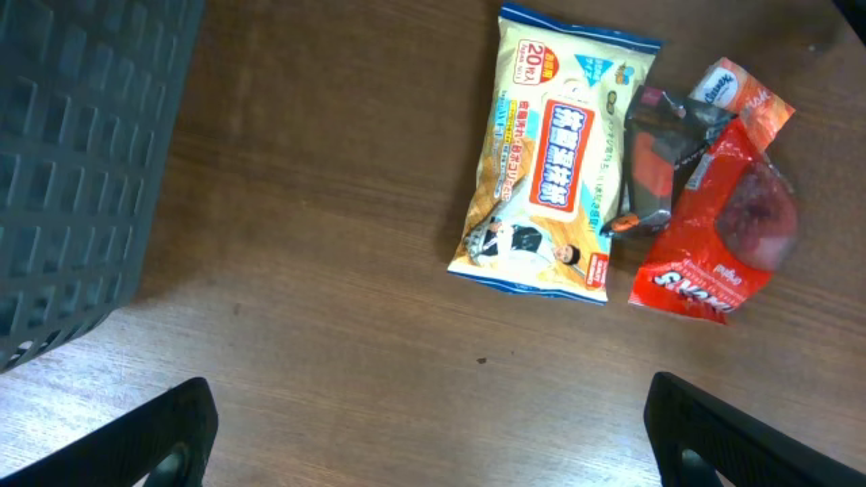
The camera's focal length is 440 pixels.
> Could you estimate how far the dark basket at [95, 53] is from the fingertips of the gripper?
About 11.3 inches straight-line.
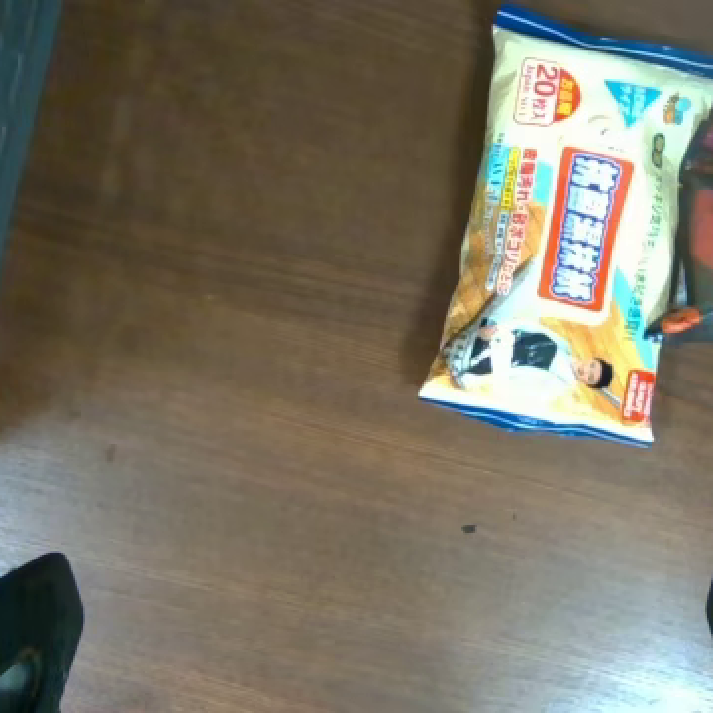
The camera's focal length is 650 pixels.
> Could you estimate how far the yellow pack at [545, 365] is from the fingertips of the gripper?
About 10.5 inches straight-line.
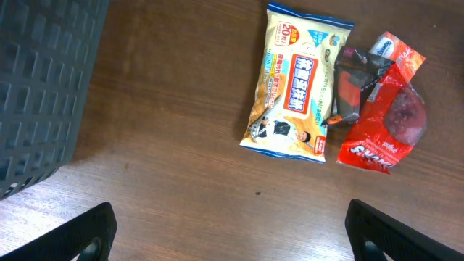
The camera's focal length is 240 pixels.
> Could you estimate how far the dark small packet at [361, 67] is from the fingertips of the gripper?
About 13.9 inches straight-line.
